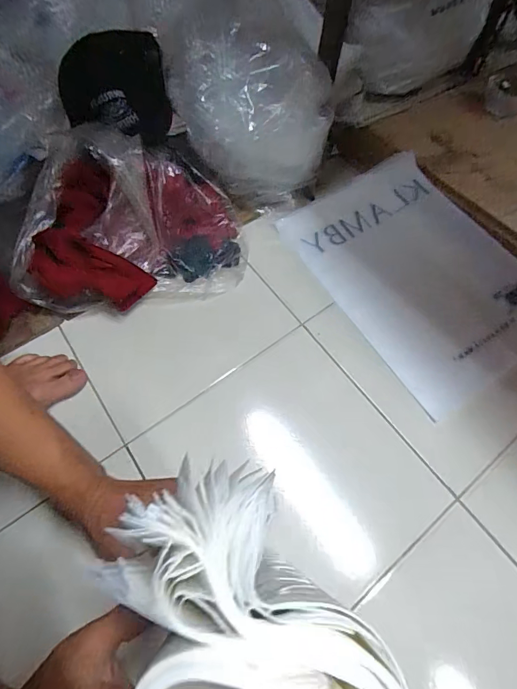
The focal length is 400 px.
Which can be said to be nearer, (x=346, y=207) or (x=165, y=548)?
(x=165, y=548)

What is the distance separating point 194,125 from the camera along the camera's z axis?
59.9 centimetres

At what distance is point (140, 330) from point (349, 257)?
0.374 metres

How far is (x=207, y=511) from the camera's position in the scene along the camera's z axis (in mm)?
248

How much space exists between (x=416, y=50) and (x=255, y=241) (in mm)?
667

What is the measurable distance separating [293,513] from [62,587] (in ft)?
0.917

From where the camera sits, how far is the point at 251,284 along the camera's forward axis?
2.147 feet

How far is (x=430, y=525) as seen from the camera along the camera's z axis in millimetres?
527

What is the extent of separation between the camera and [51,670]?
0.306m

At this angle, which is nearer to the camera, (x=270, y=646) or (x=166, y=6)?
(x=270, y=646)

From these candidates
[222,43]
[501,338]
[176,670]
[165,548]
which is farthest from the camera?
[501,338]

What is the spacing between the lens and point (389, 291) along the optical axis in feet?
2.183

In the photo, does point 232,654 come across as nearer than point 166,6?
Yes

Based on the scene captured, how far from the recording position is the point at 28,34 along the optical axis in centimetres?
65.0

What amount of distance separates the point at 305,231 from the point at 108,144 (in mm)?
346

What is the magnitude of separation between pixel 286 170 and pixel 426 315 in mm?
328

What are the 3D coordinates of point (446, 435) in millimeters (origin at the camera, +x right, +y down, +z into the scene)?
(260, 121, 585)

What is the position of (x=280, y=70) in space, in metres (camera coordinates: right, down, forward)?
(0.031, -0.387, 0.523)

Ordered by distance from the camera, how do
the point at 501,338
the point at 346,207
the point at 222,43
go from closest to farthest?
the point at 222,43 → the point at 501,338 → the point at 346,207

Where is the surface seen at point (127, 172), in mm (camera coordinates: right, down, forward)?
(-191, -251, 553)

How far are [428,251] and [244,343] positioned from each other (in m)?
0.356

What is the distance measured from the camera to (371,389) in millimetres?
638

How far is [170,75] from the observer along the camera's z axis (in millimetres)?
664
